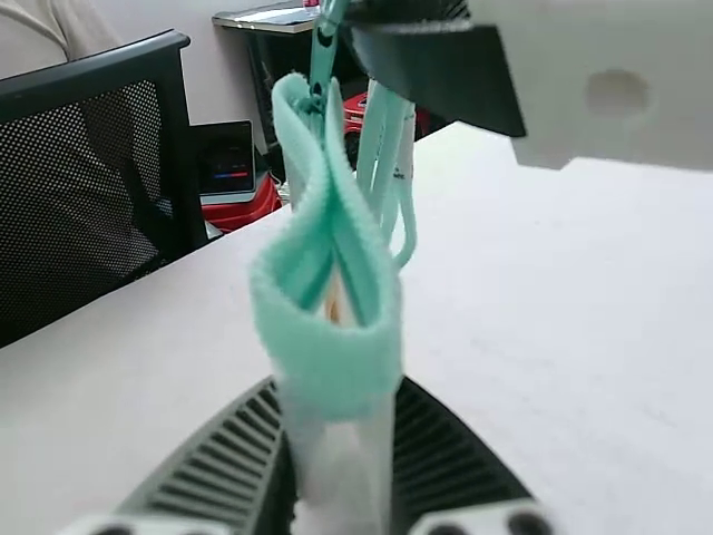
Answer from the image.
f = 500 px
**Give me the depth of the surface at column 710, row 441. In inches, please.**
Approximately 10.5 inches.

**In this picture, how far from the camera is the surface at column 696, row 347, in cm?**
Approximately 31.7 centimeters.

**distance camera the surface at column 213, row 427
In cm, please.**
Approximately 10.0 centimeters.

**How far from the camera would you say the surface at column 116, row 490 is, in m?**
Approximately 0.280 meters.

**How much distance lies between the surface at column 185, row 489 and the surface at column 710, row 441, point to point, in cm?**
Approximately 28.7 centimeters.

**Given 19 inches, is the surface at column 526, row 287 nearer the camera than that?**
Yes.

